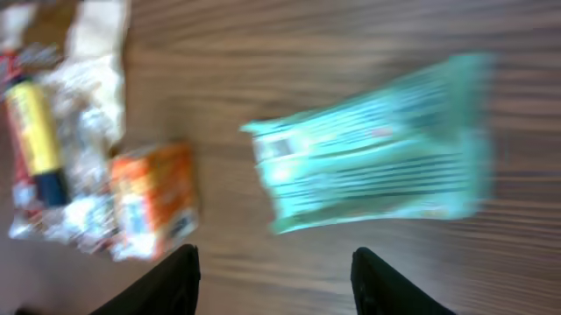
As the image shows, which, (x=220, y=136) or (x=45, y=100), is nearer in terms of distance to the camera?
(x=220, y=136)

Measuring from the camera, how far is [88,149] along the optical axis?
0.238 metres

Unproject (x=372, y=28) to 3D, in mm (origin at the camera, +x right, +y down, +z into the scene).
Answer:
(51, -69, 151)

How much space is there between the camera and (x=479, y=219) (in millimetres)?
155

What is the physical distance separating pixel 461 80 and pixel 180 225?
8.16 inches

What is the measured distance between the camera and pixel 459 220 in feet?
0.521

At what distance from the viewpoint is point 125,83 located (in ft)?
0.766

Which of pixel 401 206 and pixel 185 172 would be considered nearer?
pixel 401 206

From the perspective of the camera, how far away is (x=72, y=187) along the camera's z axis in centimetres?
25.1

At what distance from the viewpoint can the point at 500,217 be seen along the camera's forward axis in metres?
0.150

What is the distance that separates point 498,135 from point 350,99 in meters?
0.076

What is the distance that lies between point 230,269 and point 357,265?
0.176 meters

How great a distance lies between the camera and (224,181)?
0.718 ft

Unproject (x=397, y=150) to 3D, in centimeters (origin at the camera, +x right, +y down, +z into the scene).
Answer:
(6.3, -0.3, 15.1)

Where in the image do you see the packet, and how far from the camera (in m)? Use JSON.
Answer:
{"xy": [377, 157], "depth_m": 0.157}

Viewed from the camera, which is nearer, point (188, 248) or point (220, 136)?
point (188, 248)

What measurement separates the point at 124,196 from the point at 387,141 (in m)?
0.171

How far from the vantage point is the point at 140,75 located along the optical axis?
0.737ft
